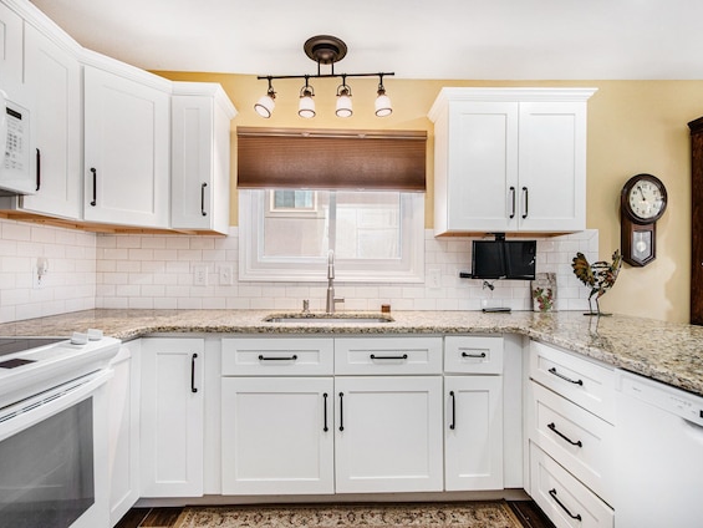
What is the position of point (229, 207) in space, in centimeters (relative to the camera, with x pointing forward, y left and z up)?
(238, 79, 37)

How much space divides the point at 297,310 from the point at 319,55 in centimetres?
151

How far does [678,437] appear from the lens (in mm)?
983

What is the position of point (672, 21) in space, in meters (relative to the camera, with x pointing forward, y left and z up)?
(1.86, -1.65, 1.24)

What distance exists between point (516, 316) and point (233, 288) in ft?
5.78

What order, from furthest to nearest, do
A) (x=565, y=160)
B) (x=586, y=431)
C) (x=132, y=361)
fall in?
(x=565, y=160)
(x=132, y=361)
(x=586, y=431)

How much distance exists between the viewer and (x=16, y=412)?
99 cm

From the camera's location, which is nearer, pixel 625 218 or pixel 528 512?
pixel 528 512

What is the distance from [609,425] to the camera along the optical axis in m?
1.25

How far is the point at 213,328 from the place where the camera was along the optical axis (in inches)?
68.4

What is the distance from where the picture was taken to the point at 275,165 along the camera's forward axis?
7.69 ft

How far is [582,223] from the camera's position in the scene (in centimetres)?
207

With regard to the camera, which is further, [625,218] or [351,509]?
[625,218]

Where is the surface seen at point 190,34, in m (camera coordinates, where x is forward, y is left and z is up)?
(1.99, 0.87, 1.25)

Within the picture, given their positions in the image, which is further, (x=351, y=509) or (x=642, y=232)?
(x=642, y=232)

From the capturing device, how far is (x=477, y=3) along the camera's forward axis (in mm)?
1730

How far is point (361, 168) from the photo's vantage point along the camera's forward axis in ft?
7.75

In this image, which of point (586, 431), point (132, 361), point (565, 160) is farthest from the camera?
point (565, 160)

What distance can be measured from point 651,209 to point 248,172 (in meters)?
2.61

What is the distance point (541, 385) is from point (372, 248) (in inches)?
50.8

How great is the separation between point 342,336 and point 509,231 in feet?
3.78

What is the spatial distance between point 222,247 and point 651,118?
2956 millimetres

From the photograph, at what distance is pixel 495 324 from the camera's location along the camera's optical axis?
5.98 feet
